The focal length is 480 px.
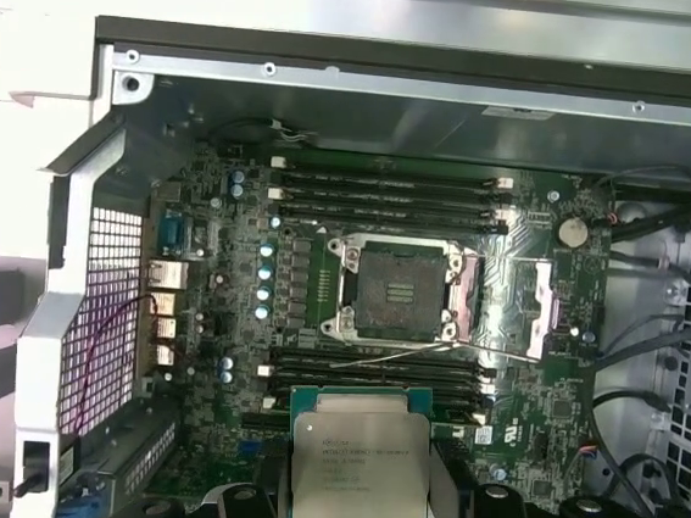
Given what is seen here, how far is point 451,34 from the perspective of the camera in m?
0.36

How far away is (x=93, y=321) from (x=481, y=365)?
24.8 centimetres

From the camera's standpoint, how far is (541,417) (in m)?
0.34

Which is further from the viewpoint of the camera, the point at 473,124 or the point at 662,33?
the point at 662,33

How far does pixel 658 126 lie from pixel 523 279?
0.16 metres

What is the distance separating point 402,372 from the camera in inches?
13.13

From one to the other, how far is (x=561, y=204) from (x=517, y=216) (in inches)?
1.27

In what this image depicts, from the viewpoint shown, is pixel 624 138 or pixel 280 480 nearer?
pixel 280 480

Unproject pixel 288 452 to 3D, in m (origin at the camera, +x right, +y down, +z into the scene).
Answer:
(-0.017, 0.058, 0.143)

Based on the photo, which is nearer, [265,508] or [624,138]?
[265,508]

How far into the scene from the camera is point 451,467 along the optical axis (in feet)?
0.42

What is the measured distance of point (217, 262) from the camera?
32.9cm

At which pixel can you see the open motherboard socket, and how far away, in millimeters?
[397, 294], 333 millimeters

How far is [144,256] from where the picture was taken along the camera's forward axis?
29.5 centimetres

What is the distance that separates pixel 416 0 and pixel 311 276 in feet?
0.71

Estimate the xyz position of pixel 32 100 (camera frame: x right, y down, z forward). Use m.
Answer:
(-0.120, -0.061, 0.181)

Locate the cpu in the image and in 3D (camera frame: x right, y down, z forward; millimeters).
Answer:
(361, 468), at (5, 64, 146)

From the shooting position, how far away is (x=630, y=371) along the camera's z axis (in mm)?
358

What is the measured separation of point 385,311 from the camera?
0.33 metres
